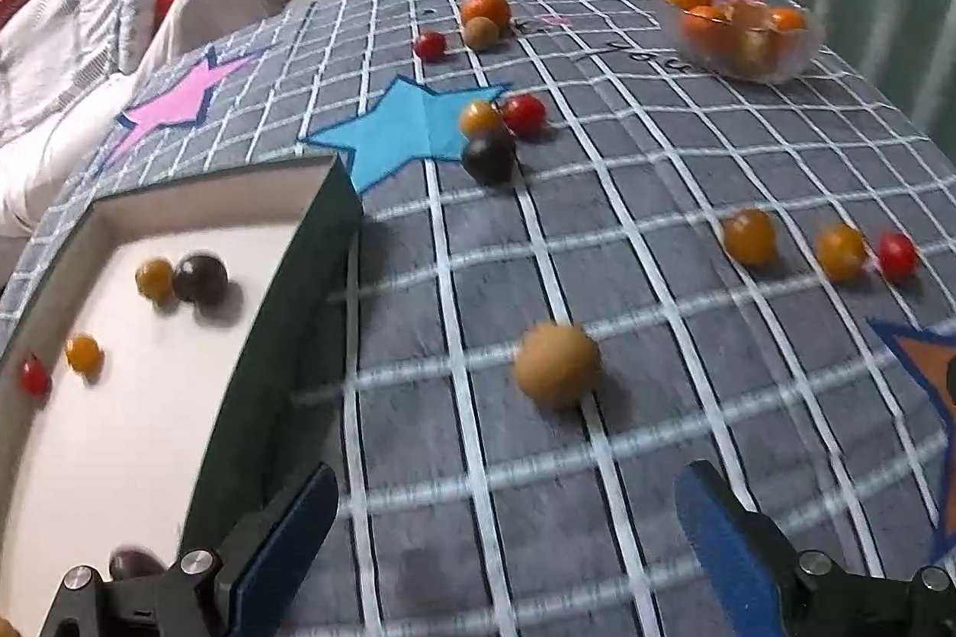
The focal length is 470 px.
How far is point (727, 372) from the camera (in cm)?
15.0
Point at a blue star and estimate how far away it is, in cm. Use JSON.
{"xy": [418, 128], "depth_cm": 24.4}
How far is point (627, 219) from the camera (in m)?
0.191
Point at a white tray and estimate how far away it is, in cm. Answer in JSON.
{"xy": [319, 227], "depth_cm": 17.2}
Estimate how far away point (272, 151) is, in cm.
25.4
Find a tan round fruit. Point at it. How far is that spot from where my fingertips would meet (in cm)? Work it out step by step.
Where the fingertips would meet: at (505, 458), depth ~ 13.1 cm
Tan round fruit: at (556, 366), depth ~ 13.6 cm
Ahead = object depth - fingertip depth = 13.6 - 13.1 = 0.5 cm
Right of the fingertips ~ 1.5 cm
Down from the fingertips ~ -2.6 cm
Total distance = sqrt(ahead**2 + right**2 + down**2) = sqrt(0.5**2 + 1.5**2 + (-2.6)**2) = 3.0 cm
